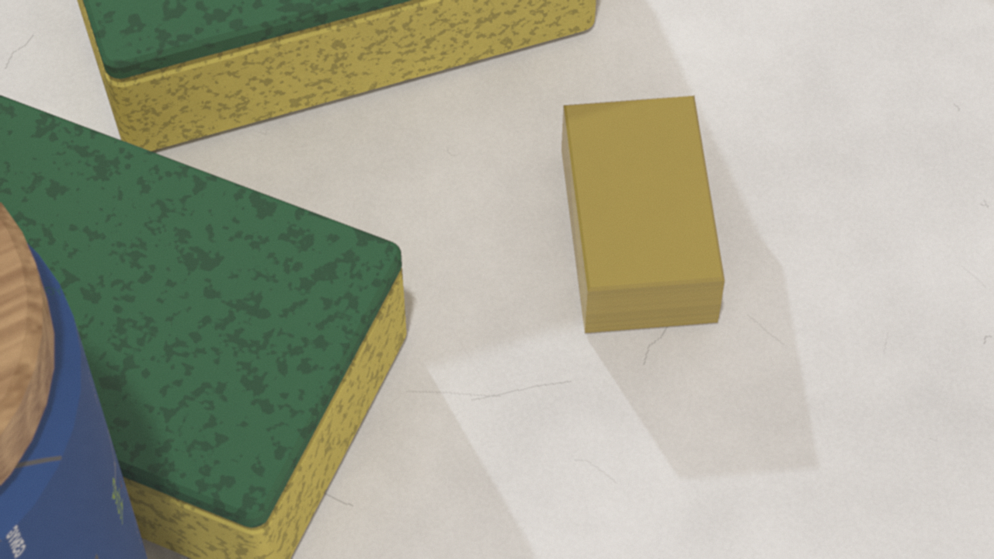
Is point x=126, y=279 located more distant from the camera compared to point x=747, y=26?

no

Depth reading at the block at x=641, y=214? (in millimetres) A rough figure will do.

506 mm

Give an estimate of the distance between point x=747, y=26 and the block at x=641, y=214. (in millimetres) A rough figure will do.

73 mm

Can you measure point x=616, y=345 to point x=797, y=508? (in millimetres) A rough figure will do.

53 mm

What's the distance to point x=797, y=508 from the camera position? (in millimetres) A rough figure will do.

492 mm

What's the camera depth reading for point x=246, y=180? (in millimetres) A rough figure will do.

533 mm

